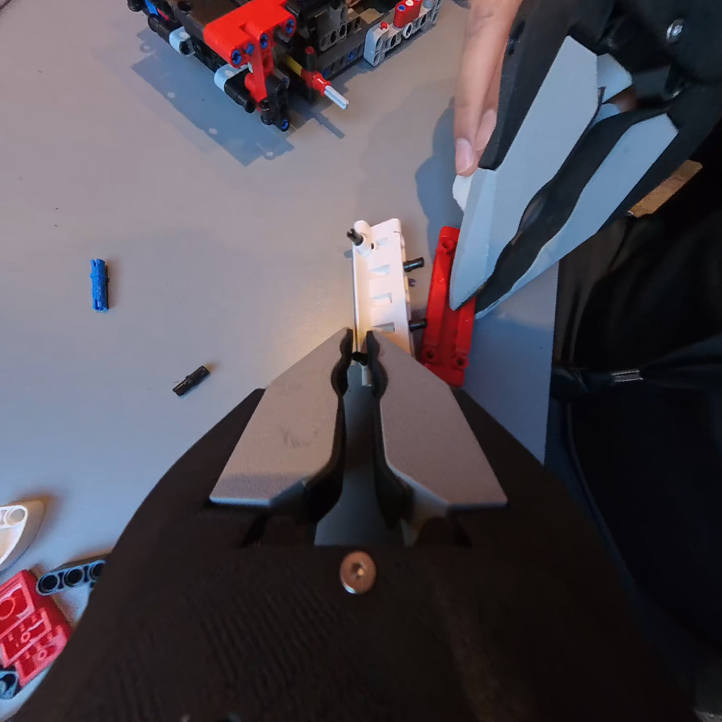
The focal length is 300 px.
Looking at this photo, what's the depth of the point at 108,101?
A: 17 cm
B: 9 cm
A
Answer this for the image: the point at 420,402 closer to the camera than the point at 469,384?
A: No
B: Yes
B
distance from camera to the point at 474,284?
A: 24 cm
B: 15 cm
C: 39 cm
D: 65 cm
B
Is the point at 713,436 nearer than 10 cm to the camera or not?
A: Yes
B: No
B
